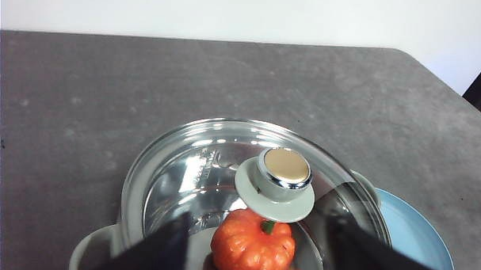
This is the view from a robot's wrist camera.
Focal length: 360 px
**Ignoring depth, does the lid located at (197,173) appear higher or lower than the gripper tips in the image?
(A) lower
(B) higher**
(B) higher

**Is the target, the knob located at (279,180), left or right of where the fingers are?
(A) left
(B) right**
(B) right

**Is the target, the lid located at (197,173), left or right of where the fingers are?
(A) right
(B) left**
(B) left

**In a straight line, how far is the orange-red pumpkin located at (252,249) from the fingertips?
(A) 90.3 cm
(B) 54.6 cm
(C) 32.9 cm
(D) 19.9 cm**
(D) 19.9 cm

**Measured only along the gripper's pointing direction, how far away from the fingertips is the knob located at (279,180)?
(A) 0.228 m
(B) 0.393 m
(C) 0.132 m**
(C) 0.132 m

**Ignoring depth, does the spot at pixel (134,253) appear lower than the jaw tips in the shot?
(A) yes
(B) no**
(A) yes

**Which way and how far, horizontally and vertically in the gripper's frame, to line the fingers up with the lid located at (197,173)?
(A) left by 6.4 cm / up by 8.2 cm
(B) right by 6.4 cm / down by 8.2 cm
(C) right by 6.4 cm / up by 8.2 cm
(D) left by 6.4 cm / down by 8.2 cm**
(D) left by 6.4 cm / down by 8.2 cm

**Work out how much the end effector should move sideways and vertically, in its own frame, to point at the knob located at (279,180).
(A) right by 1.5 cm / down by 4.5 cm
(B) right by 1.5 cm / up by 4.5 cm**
(A) right by 1.5 cm / down by 4.5 cm

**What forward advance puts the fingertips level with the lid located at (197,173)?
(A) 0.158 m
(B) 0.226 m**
(B) 0.226 m

